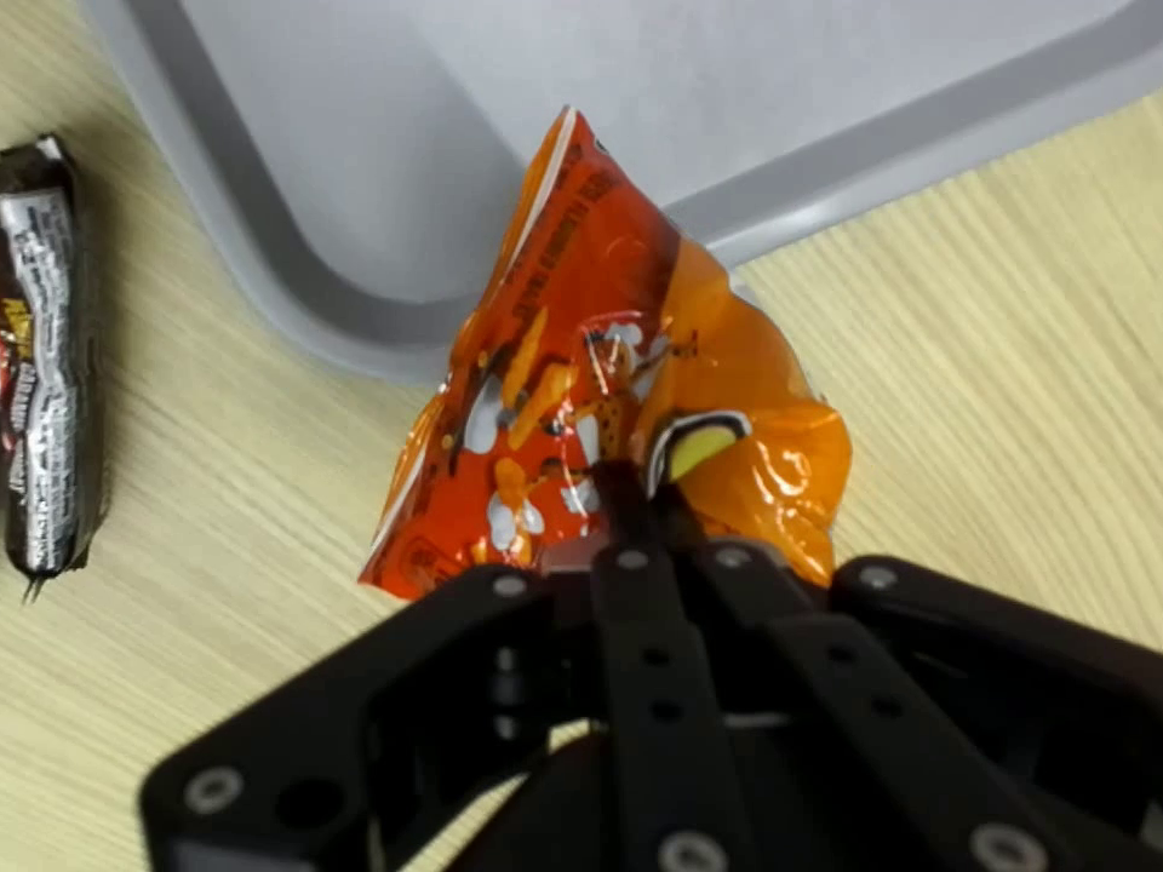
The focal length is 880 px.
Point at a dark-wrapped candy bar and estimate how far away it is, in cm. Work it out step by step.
Location: (40, 365)
Opposite edges: (27, 143), (56, 577)
Span in pixels = sqrt((56 - 27)**2 + (577 - 143)**2) = 435 px
Real span ~ 12.5 cm
Depth = focal length * real span / span in pixels = 880 * 12.5 / 435 = 25.3 cm
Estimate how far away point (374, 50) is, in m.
0.236
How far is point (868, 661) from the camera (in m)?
0.094
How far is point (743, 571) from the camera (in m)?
0.121
